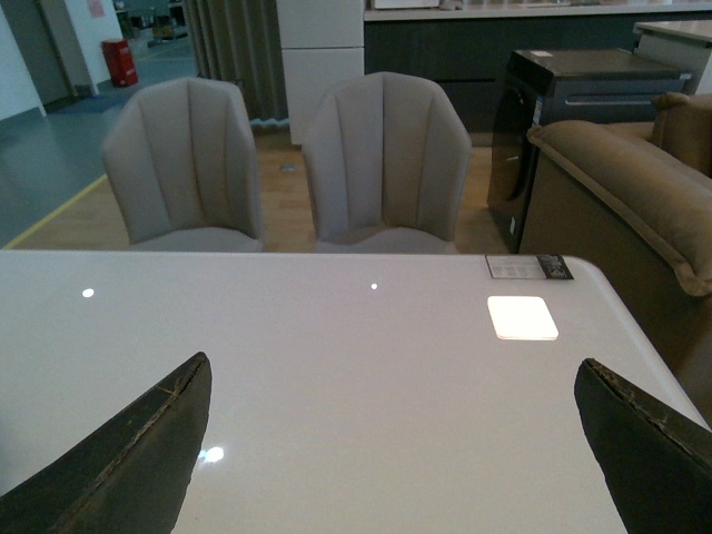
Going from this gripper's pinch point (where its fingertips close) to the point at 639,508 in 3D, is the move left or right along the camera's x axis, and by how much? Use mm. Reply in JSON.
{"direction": "right", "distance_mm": 44}

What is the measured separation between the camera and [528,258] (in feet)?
2.652

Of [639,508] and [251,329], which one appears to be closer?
[639,508]

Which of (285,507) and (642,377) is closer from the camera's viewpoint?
(285,507)

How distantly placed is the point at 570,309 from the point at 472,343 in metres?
0.185

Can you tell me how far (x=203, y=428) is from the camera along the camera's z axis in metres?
0.095

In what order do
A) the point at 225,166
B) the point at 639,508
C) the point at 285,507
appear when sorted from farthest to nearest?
1. the point at 225,166
2. the point at 285,507
3. the point at 639,508

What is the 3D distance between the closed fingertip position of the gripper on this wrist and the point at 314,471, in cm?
41.3

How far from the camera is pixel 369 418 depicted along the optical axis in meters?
0.521

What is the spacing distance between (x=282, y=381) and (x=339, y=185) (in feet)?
2.746

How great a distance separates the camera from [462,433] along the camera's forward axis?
503mm

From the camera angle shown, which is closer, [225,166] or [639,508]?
[639,508]

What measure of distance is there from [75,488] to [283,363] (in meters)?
0.549

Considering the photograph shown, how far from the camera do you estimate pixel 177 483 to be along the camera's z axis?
85 mm

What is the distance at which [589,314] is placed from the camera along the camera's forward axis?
68.1 cm

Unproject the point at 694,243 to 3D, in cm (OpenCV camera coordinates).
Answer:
(72.0, -6.2, 93.3)

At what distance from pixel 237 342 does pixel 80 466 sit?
1.934 ft

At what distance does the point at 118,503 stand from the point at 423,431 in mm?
475

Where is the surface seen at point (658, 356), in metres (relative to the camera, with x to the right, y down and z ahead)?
(0.415, 0.116, 0.604)

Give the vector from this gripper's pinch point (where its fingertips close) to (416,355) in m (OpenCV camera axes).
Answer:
(0.075, 0.092, 0.509)

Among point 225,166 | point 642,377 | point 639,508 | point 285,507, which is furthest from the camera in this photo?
point 225,166

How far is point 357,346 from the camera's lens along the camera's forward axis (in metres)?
0.626

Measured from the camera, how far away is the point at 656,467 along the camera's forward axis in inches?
3.01

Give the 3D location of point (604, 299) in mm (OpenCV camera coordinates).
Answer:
(400, 44, 710)

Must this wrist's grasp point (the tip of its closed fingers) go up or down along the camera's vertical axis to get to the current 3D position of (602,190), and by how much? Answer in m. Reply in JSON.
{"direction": "up", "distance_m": 0.258}

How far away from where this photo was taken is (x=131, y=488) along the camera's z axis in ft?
0.231

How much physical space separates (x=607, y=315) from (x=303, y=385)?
476 millimetres
